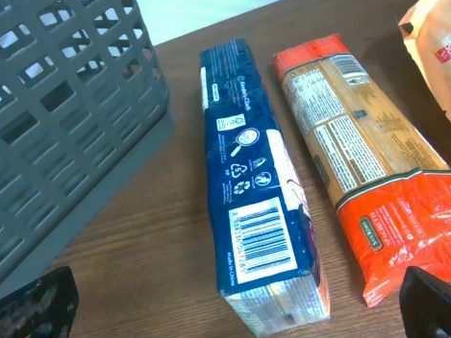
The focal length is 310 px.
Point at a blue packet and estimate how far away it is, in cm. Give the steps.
Pixel: (254, 198)
Endpoints: (207, 198), (297, 176)
Size in pixels = sqrt((297 - 207)^2 + (198 - 176)^2) = 93 px
Real size ≈ 5.8 cm
Distance from the camera = focal length * real size / size in pixels = 310 * 5.8 / 93 = 19.3 cm
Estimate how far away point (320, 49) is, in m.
0.354
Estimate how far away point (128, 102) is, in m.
0.299
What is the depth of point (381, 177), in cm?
22.2
